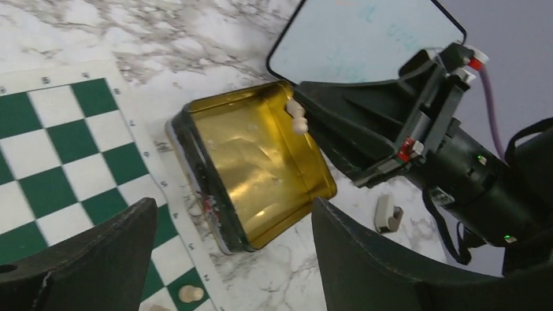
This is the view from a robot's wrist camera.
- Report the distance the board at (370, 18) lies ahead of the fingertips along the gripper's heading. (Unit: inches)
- Around 15.3 in to go.
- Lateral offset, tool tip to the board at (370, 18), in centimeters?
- 18.4 cm right, more or less.
